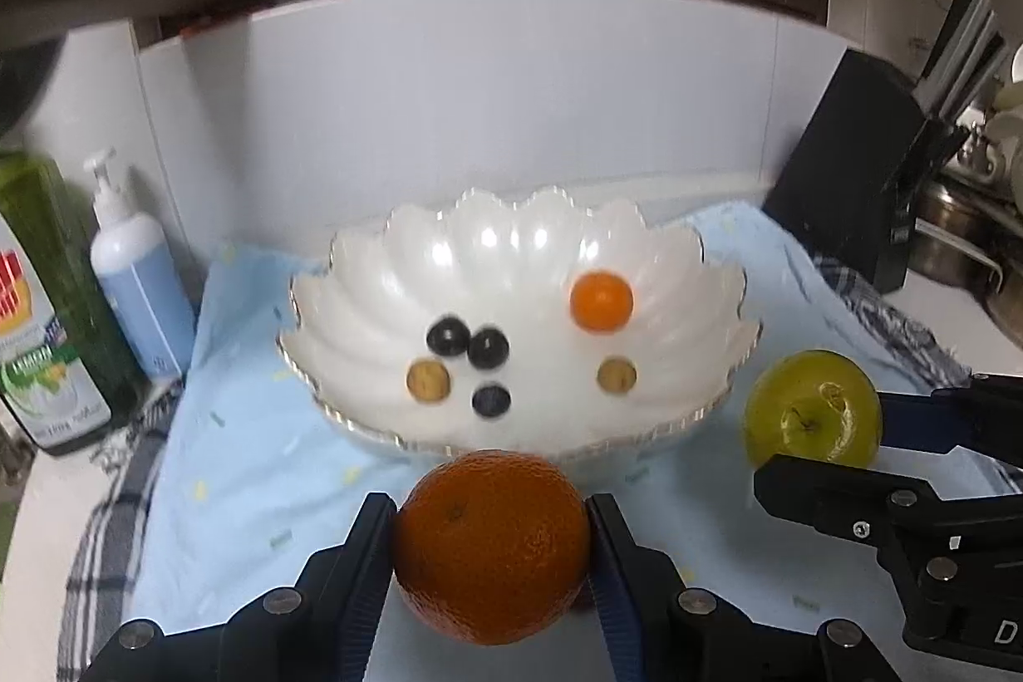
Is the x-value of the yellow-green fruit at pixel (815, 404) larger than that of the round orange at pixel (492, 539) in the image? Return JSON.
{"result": "yes"}

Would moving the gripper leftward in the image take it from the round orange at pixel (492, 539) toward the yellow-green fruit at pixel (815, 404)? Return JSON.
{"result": "no"}

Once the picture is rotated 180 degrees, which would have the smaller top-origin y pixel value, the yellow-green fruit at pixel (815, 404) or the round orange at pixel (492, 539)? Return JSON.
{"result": "the round orange"}

